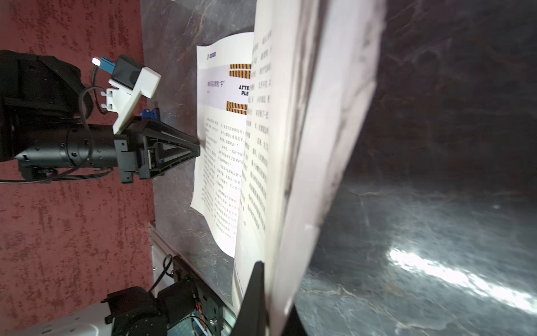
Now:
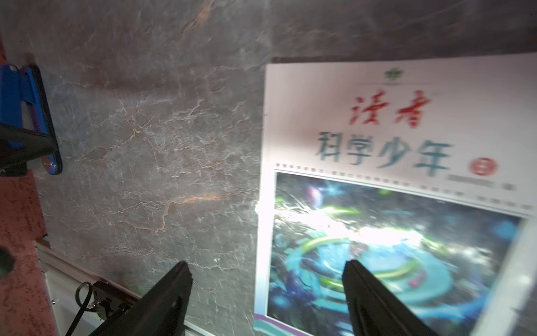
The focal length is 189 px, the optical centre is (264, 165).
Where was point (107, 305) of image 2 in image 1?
[179, 274]
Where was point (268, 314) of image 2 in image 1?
hidden
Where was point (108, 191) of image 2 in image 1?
[184, 187]
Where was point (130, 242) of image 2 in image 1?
[194, 226]
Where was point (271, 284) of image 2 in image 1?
hidden
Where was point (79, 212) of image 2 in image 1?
[170, 202]
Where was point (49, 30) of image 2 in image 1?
[164, 86]
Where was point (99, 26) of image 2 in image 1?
[185, 78]
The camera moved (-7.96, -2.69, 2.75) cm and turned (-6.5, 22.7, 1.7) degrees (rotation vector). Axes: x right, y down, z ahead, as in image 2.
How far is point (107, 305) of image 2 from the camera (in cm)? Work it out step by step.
In image 1: (179, 274)
Lens distortion: small, but non-square pixels can throw off triangulation
Depth by eye: about 32.6 cm
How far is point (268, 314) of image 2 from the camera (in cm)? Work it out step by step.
In image 1: hidden, so can't triangulate
Depth by eye: about 21.9 cm
